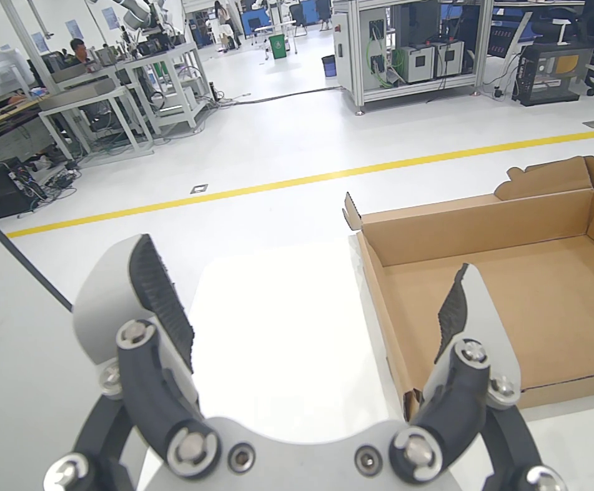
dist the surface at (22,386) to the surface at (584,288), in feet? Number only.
2.5
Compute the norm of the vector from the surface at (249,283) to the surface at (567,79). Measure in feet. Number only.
11.1
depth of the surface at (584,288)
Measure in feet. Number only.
1.1
